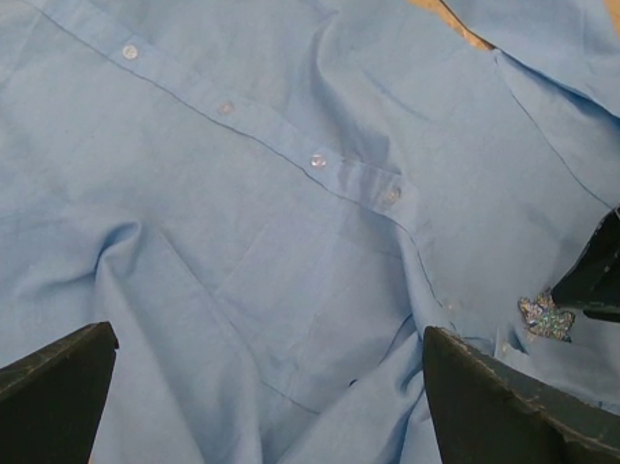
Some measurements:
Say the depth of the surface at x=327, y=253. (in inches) ~14.9 inches.
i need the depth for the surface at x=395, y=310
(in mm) ~348 millimeters.
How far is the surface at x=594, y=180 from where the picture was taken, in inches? ~17.2 inches.
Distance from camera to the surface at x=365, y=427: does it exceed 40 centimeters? No.
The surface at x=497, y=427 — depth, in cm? ~9.5 centimeters.
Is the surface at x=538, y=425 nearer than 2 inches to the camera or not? No.
